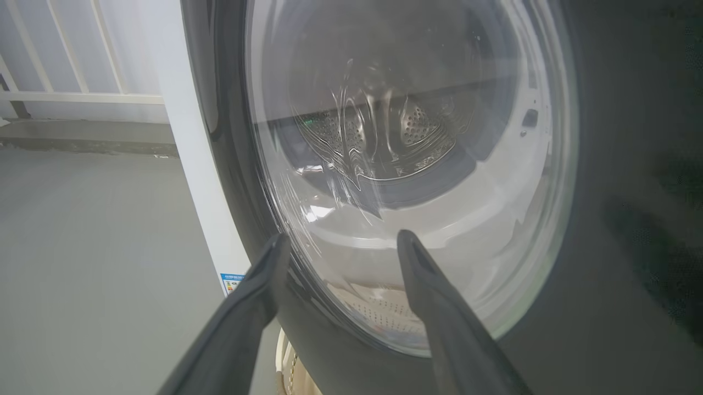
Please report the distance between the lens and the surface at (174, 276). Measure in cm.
64.9 cm
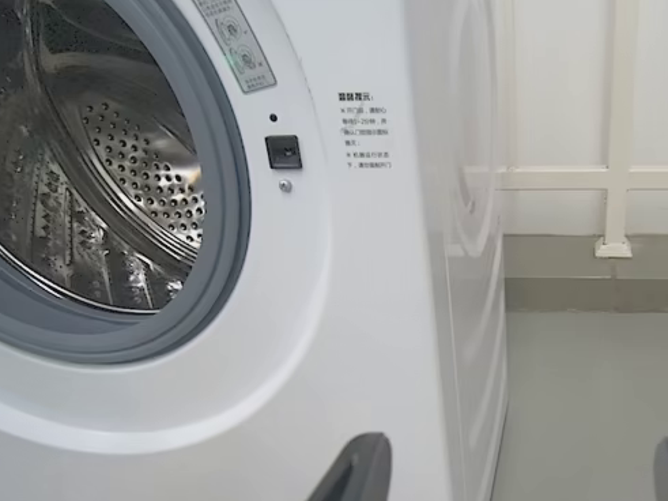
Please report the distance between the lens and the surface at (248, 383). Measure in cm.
54.6 cm
